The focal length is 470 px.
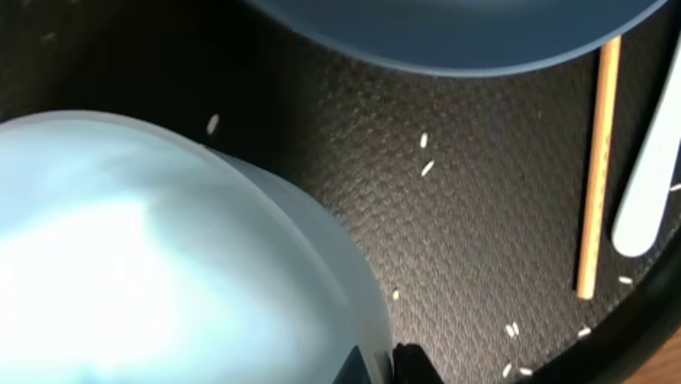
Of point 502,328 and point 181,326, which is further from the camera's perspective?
point 502,328

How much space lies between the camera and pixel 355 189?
0.597 ft

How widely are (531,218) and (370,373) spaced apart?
0.14 metres

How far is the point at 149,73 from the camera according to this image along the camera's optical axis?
0.17 metres

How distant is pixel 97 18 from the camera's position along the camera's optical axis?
163 mm

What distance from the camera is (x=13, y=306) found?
12.4cm

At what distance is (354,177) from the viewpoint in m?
0.18

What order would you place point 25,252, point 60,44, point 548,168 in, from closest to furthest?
point 25,252 → point 60,44 → point 548,168

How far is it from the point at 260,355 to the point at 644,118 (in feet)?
0.59

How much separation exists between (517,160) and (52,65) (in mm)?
170

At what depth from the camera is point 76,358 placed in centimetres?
13.2

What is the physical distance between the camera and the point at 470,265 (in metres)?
0.19

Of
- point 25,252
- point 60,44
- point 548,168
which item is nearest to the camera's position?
point 25,252

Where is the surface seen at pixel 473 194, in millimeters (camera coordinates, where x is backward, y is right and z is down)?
(-188, 54, 1)

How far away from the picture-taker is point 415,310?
0.635 ft

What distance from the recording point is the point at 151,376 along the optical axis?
5.37 inches

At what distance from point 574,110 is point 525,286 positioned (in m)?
0.08

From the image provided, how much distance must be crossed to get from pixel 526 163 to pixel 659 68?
70mm

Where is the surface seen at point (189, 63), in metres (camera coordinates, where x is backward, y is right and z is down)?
(-0.168, -0.051, -0.044)

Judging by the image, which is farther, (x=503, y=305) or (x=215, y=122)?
(x=503, y=305)

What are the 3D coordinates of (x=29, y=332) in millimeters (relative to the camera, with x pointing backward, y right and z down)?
(-127, -78, 36)

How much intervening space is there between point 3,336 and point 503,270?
169mm

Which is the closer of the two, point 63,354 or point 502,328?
point 63,354
